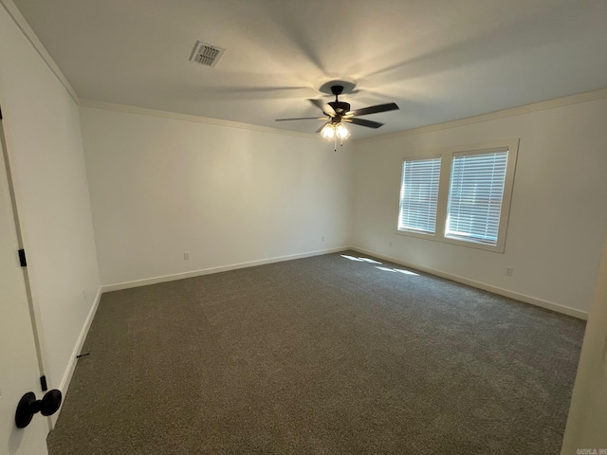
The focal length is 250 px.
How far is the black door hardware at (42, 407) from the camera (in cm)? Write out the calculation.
Opposite edges: (14, 416), (62, 394)
Real span ≈ 13.2 cm
Apparent span = sqrt((62 - 14)^2 + (416 - 394)^2) = 53 px
Depth = focal length * real span / apparent span = 250 * 13.2 / 53 = 62.3 cm
